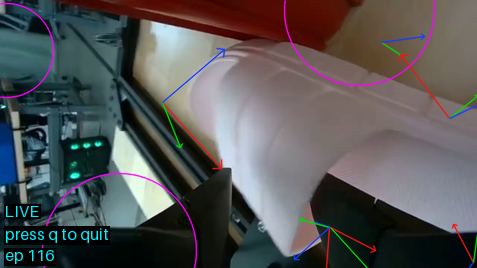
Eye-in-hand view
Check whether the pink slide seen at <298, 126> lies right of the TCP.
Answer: Yes
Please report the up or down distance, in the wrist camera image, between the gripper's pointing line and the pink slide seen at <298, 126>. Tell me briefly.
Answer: Nudge it 3cm up.
